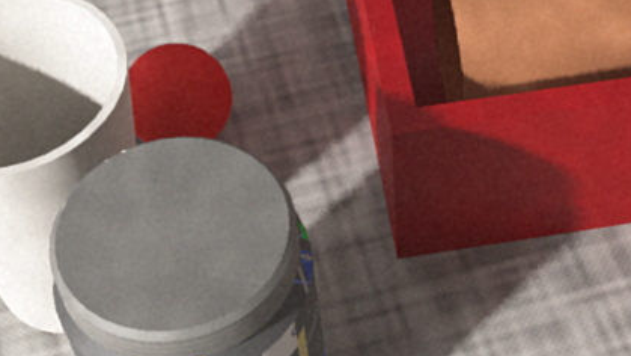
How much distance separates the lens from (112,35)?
0.439 metres

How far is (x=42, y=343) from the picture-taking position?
0.501 m

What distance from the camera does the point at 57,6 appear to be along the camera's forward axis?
1.489ft

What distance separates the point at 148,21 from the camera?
59.3 centimetres

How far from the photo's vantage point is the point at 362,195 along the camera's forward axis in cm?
53.0

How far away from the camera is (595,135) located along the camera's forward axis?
0.466 m

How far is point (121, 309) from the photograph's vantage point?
36.5cm
